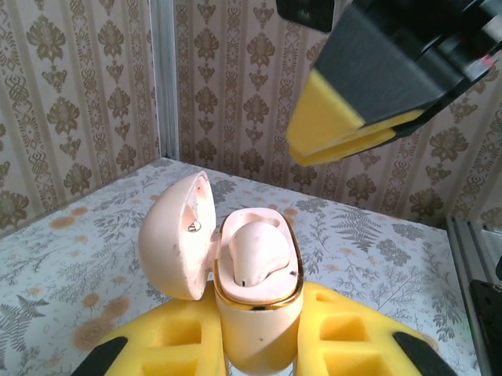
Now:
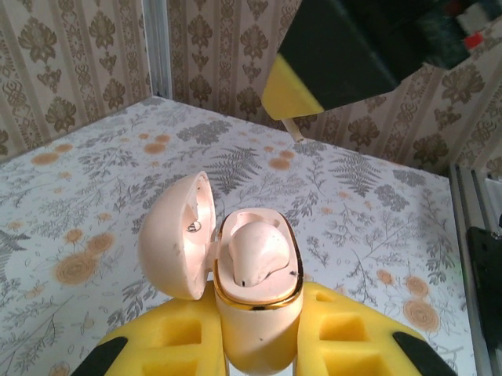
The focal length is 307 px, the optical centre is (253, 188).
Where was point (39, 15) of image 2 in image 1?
[66, 94]
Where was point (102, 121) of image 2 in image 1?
[115, 184]
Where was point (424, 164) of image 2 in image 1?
[422, 217]
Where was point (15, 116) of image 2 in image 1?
[36, 182]
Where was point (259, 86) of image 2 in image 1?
[261, 147]
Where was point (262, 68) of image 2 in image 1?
[264, 131]
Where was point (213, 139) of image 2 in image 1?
[220, 199]
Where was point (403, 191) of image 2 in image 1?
[404, 245]
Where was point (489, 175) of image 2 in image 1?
[484, 226]
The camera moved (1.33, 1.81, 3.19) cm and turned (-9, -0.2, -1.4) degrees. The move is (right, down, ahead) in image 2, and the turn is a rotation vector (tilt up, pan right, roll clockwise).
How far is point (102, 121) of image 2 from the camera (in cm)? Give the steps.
In image 1: (115, 184)
Lens distortion: small
Corrected for the turn = (115, 184) rotated by (9, 0.2, 1.4) degrees = (115, 132)
Disparity in x = 115 − 102 = 13 px
Pixels from centre = 115 − 253 = -138 px
Depth = (focal length × move right − pixels from centre × move ahead) ÷ disparity = (307 × 1.33 − (-138) × 3.19) ÷ 13 = (408.31 − (-440.22)) ÷ 13 = 848.53 ÷ 13 = 65.3 cm
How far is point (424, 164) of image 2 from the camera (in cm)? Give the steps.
In image 1: (422, 217)
Lens distortion: small
Corrected for the turn = (422, 217) rotated by (9, 0.2, 1.4) degrees = (423, 173)
Disparity in y = 173 − 164 = 9 px, too small to triangulate
Estimated depth ≈ 65.8 cm
